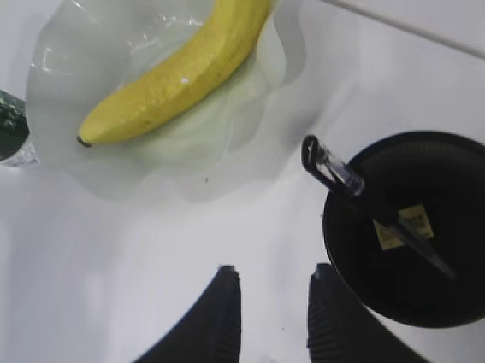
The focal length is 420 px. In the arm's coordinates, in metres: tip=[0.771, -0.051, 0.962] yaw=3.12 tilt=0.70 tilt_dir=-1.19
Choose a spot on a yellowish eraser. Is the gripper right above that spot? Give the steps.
Yellowish eraser: at (416, 219)
Where the gripper would land: (347, 275)
Error right in the image: about 0.045 m
Error up in the image: about 0.033 m
Image right, in the arm's axes = (cos(yaw), sin(yaw)) = (cos(3.12), sin(3.12)) = (-1.000, 0.022)
Image up, in the arm's axes = (-sin(yaw), cos(yaw)) = (-0.022, -1.000)
Move = error right * image right + error up * image up = 0.045 * (-1.000, 0.022) + 0.033 * (-0.022, -1.000) = (-0.046, -0.032) m
Target = tip + move = (0.771, -0.051) + (-0.046, -0.032) = (0.725, -0.083) m
Length of the move = sqrt((-0.046)^2 + (-0.032)^2) = 0.056 m
Lined up (within 0.02 m)? 0.056 >= 0.02, so no
